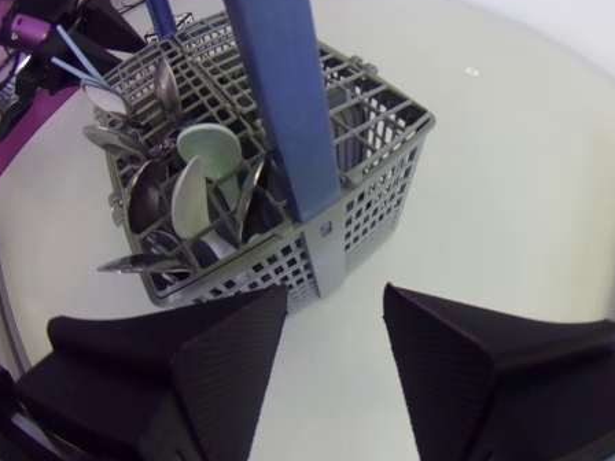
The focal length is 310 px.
**Question:** the surface at (81, 147) vs the surface at (470, 238), which is further away
**Answer:** The surface at (81, 147).

**Question:** How much distance lies between the surface at (529, 99) and the surface at (446, 206), point to point? Measure in inches.
**Answer:** 8.9 inches.

**Question:** Estimate the camera's range to the surface at (401, 2). Measure in inches.
**Answer:** 17.5 inches.

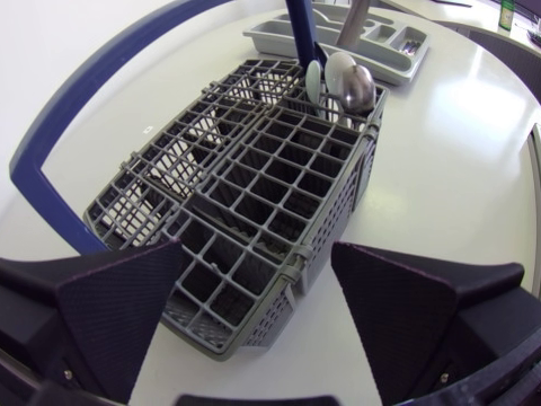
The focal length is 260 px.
**Question:** the surface at (122, 116) vs the surface at (149, 291), which is further away
**Answer:** The surface at (122, 116).

**Question:** How much distance lies between the surface at (451, 78) and the surface at (69, 120), point to point? Measure in inches.
**Answer:** 22.2 inches.

**Question:** Estimate the camera's range to the surface at (96, 43). Measure in inches.
**Answer:** 16.9 inches.

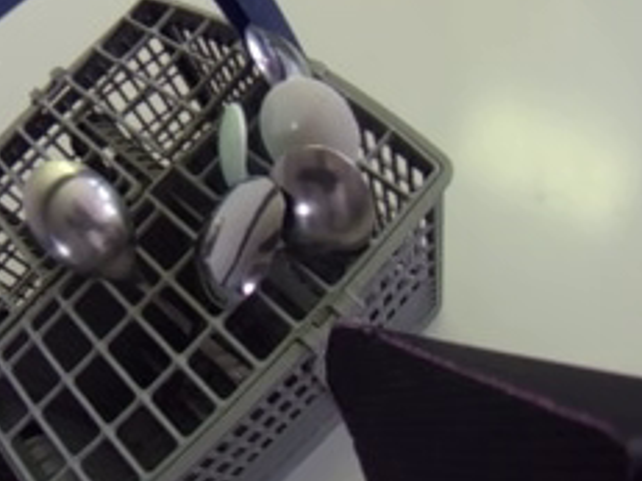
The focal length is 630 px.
**Question:** How much distance lies between the surface at (109, 240) and the surface at (243, 354), point to point? Measure in inches.
**Answer:** 2.1 inches.

**Question:** Estimate the camera's range to the surface at (434, 284). Measure in inches.
**Answer:** 10.1 inches.

